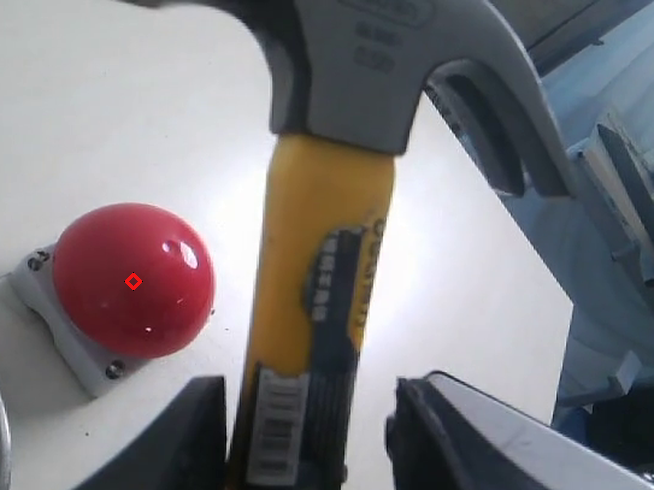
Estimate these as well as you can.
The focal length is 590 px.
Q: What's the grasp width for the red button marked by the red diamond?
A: 9.4 cm
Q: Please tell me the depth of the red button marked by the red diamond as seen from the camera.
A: 29.2 cm
